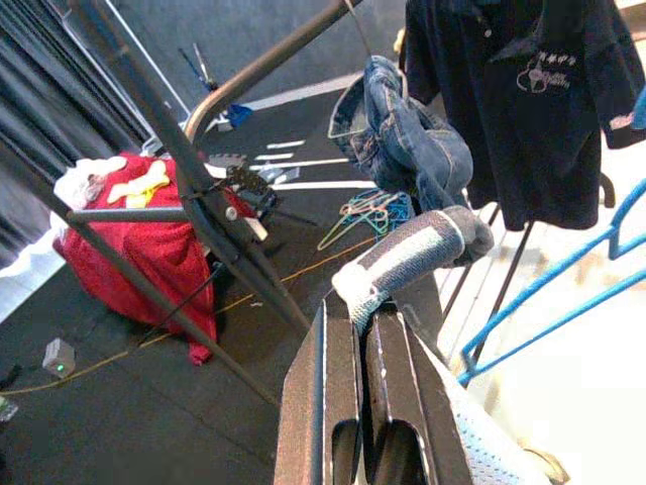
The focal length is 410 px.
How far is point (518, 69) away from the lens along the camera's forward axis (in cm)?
74.8

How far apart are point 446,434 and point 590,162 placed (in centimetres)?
96.0

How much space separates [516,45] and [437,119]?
33.8cm

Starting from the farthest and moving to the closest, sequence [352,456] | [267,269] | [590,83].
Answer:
1. [590,83]
2. [267,269]
3. [352,456]

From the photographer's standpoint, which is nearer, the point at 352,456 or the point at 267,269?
the point at 352,456

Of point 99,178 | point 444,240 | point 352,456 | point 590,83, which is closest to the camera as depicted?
point 352,456

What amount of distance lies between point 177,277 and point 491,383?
0.949 meters

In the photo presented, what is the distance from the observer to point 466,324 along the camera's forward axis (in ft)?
3.569

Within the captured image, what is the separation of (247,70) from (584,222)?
87.7cm

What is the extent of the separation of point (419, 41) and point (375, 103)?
1.702 feet

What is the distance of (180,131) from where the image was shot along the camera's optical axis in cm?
34.9

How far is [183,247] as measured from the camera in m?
1.292

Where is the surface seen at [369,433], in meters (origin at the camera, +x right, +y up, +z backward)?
(0.008, -0.034, -0.073)

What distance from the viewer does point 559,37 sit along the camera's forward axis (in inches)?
26.85

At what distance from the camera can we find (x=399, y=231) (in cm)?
9.7

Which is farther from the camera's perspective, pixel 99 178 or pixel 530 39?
pixel 99 178

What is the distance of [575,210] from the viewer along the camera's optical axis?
0.917m

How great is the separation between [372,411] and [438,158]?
15.42 inches

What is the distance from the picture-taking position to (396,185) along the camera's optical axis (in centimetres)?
55.1

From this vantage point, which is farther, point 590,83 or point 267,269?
point 590,83

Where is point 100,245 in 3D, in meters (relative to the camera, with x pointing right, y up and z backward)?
(-0.377, -0.005, -0.677)

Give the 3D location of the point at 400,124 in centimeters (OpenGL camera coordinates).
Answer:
(8.1, 12.6, -43.5)

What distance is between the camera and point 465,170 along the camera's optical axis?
46.7 cm
